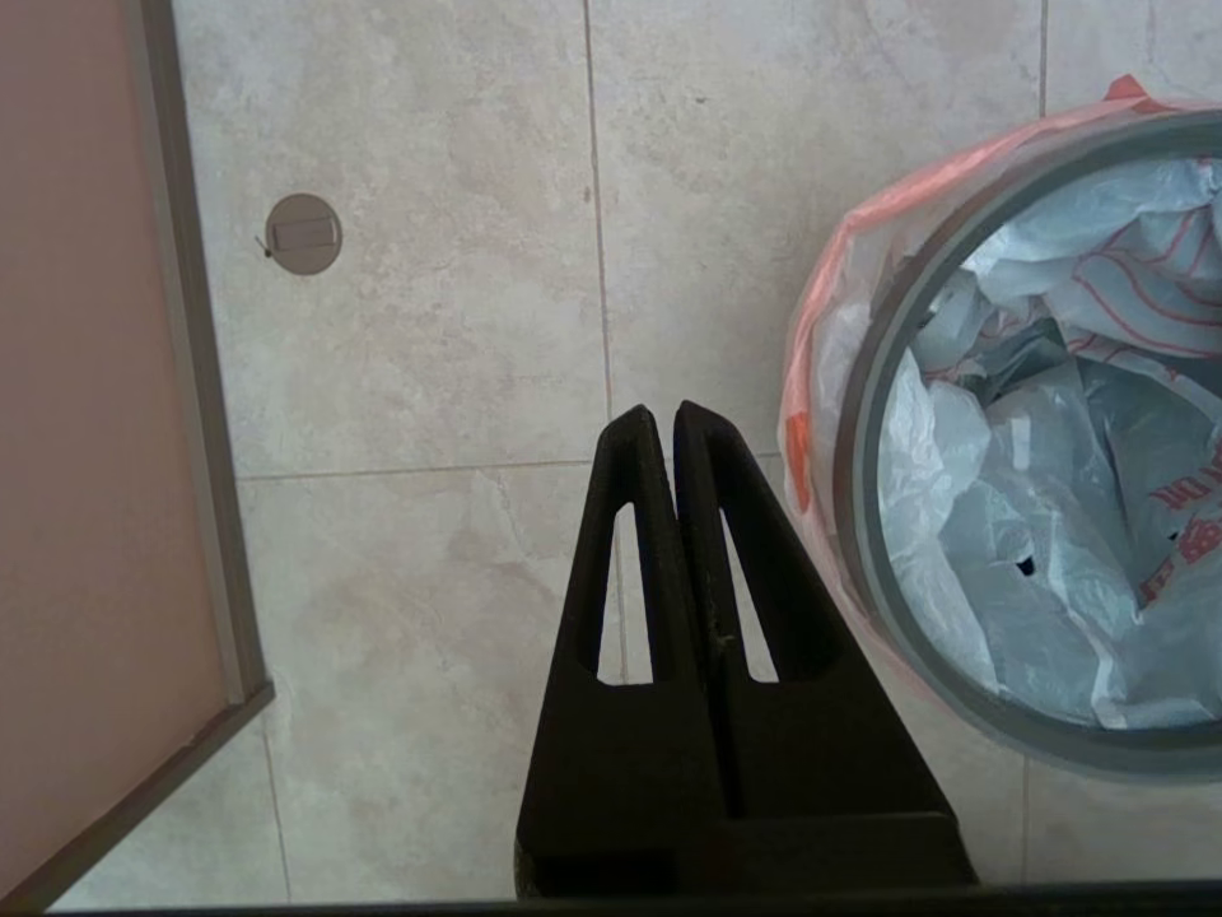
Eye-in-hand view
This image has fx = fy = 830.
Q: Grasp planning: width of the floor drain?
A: around 61 millimetres
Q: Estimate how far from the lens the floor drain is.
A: around 626 millimetres
